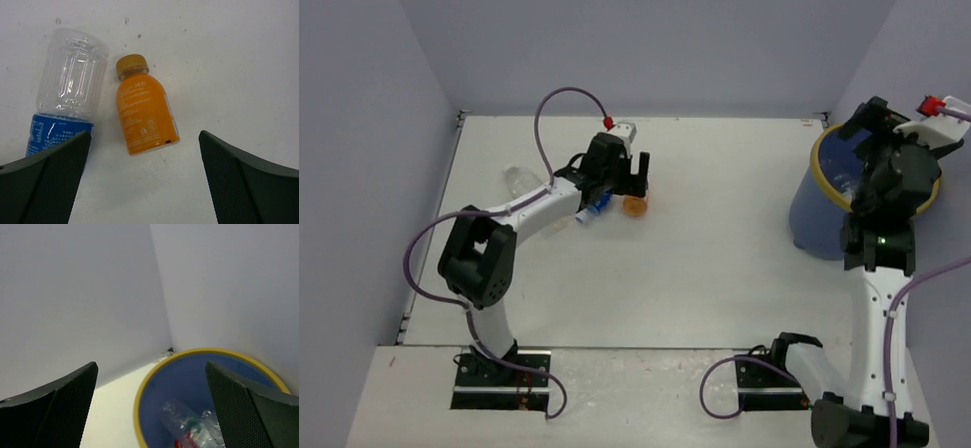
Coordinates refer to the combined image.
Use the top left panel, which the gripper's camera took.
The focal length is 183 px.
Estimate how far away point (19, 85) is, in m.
0.23
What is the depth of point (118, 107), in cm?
21.0
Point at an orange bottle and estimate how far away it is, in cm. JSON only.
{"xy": [144, 112], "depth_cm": 19.2}
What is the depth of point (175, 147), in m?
0.27
